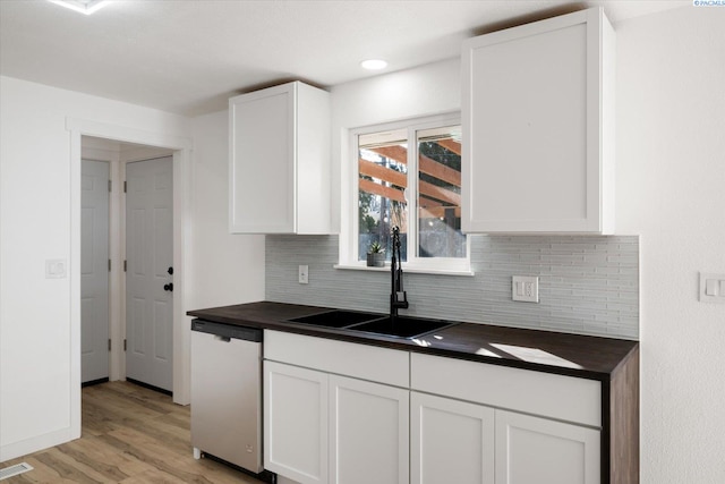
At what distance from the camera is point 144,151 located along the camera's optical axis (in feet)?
14.2

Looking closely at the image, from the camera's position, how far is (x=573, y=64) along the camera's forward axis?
2049 millimetres

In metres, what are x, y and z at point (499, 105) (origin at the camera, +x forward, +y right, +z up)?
(2.21, 0.59, 0.59)

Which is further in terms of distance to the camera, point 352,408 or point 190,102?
point 190,102

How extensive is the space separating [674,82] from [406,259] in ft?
5.05

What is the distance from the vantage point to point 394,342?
218 centimetres

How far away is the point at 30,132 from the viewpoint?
309 centimetres

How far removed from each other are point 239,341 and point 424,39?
1828 mm

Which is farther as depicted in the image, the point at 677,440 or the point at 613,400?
the point at 677,440

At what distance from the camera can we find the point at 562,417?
1.77 meters

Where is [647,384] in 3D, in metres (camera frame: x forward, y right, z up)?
(2.15, 1.20, -0.60)

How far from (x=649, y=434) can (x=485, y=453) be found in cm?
77

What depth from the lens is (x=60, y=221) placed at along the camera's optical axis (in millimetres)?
3234

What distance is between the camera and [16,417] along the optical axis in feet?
9.95

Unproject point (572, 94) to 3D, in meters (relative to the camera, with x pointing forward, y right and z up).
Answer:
(2.05, 0.85, 0.59)

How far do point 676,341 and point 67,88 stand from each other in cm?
365

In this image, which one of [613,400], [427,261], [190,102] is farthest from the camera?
[190,102]

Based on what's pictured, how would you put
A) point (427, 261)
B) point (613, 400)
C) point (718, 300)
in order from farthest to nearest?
point (427, 261) > point (718, 300) > point (613, 400)

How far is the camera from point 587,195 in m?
2.02

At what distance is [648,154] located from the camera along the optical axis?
2156 mm

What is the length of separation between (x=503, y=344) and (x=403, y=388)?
0.46 meters

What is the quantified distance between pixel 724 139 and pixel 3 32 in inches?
124

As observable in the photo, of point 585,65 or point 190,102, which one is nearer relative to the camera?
point 585,65
